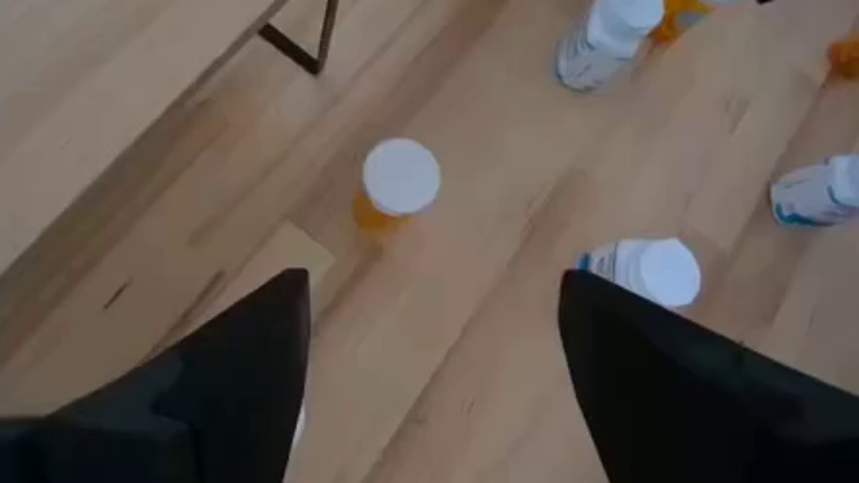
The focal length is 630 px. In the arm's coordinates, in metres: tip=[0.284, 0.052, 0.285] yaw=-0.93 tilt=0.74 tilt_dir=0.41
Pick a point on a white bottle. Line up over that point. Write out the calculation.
White bottle: at (596, 53)
Spot straight below the gripper: (305, 396)
Error right in the image ≈ 0.184 m
Error up in the image ≈ 0.223 m
Image right, in the arm's axes = (cos(yaw), sin(yaw)) = (cos(-0.93), sin(-0.93)) = (0.598, -0.802)
Image up, in the arm's axes = (-sin(yaw), cos(yaw)) = (0.802, 0.598)
Move = error right × image right + error up × image up = 0.184 × (0.598, -0.802) + 0.223 × (0.802, 0.598) = (0.289, -0.014) m
New position = tip + move = (0.284, 0.052) + (0.289, -0.014) = (0.573, 0.038) m
Length of the move = √(0.289² + (-0.014)²) = 0.289 m
Already lined up (within 0.02 m)? 0.289 ≥ 0.02, so no
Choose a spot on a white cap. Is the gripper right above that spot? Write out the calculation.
White cap: at (402, 165)
Spot straight below the gripper: (305, 396)
Error right in the image ≈ 0.044 m
Error up in the image ≈ 0.123 m
Image right, in the arm's axes = (cos(yaw), sin(yaw)) = (cos(-0.93), sin(-0.93)) = (0.598, -0.802)
Image up, in the arm's axes = (-sin(yaw), cos(yaw)) = (0.802, 0.598)
Move = error right × image right + error up × image up = 0.044 × (0.598, -0.802) + 0.123 × (0.802, 0.598) = (0.125, 0.038) m
New position = tip + move = (0.284, 0.052) + (0.125, 0.038) = (0.409, 0.090) m
Length of the move = √(0.125² + 0.038²) = 0.131 m
Lined up (within 0.02 m)? 0.131 ≥ 0.02, so no
